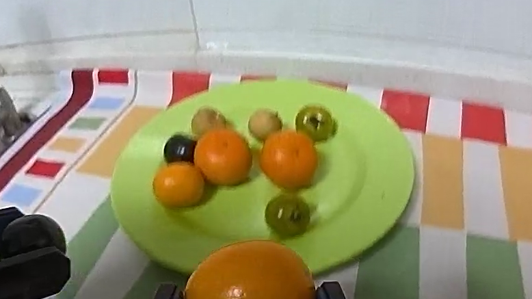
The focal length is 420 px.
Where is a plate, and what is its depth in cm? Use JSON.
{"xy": [362, 187], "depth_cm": 28.1}
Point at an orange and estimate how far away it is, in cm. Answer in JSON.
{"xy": [251, 292], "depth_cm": 10.6}
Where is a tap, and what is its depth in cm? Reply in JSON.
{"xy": [4, 120], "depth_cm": 42.1}
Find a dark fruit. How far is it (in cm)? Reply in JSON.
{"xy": [179, 147], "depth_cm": 31.0}
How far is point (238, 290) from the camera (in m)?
0.107
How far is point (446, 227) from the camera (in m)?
0.258
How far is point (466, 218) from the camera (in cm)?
26.1
